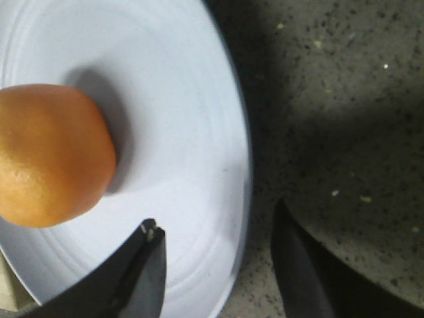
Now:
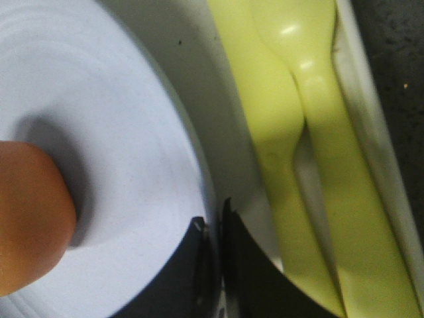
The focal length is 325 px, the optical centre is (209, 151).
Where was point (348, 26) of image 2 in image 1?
out of view
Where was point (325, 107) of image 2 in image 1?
out of view
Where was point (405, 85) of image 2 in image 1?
out of view
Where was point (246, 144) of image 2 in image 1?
out of view
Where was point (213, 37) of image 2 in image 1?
out of view
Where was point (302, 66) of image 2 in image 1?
out of view
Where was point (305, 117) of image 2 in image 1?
out of view
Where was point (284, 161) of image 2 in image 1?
out of view
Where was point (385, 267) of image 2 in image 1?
out of view
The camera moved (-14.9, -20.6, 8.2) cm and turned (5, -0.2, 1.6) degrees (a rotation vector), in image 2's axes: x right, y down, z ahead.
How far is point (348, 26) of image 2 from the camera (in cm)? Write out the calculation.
In image 1: out of view, so can't triangulate
Estimated depth ~ 9.6 cm
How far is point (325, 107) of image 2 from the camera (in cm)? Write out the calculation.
In image 1: out of view, so can't triangulate
Estimated depth ~ 10.4 cm
